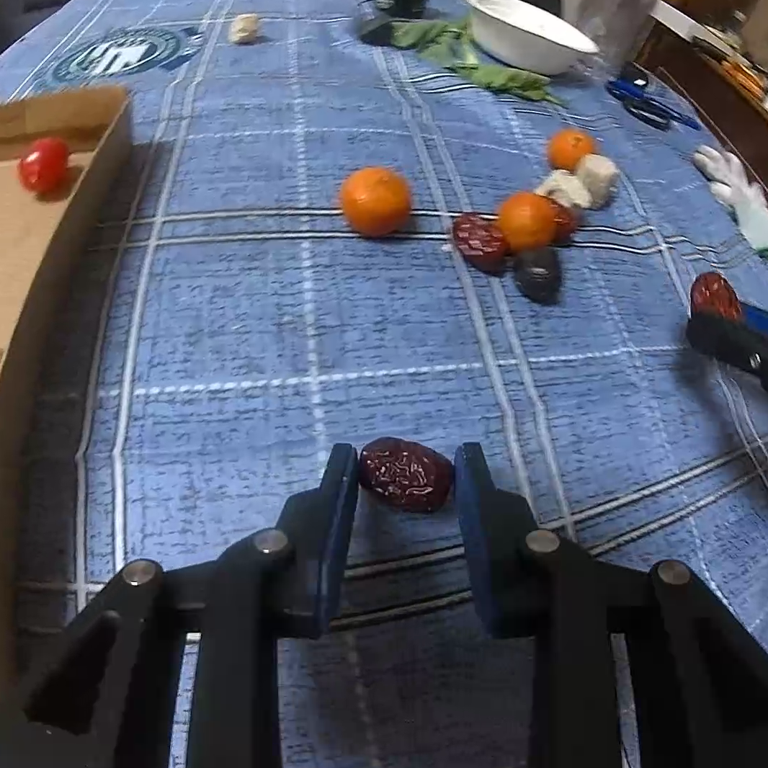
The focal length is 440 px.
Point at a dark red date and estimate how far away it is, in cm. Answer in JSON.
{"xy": [405, 485], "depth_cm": 11.1}
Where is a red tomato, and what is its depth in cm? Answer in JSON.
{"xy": [42, 166], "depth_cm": 14.5}
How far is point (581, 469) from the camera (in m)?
0.159
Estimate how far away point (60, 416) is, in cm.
11.9
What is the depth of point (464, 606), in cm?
12.2
